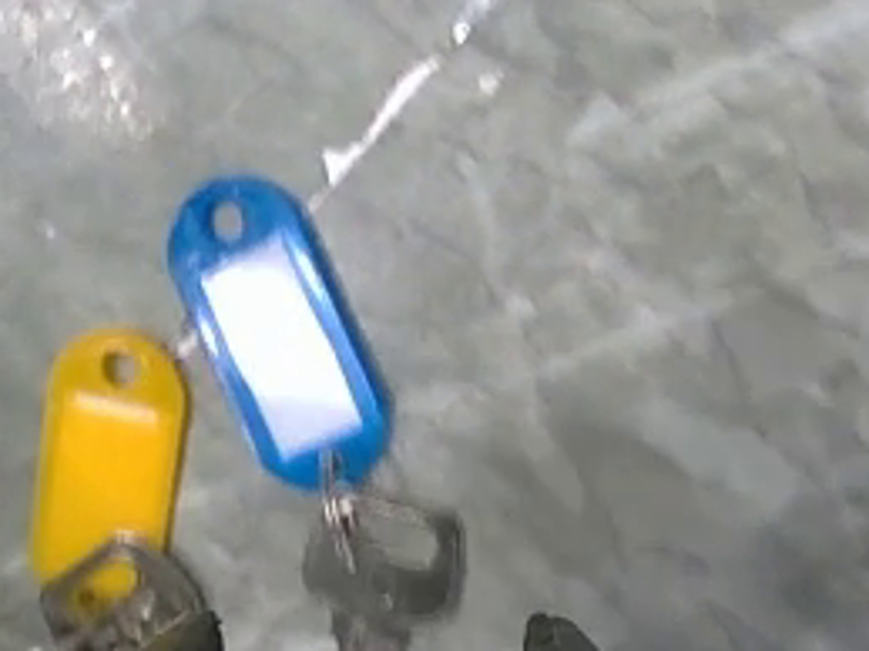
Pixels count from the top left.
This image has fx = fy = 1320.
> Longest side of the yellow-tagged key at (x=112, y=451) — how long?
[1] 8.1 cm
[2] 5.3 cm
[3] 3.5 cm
[3]
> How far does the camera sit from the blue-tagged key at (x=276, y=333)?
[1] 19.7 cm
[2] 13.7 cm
[1]
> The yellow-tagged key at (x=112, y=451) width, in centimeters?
2.3 cm
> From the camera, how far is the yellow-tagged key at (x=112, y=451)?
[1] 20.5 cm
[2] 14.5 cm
[1]
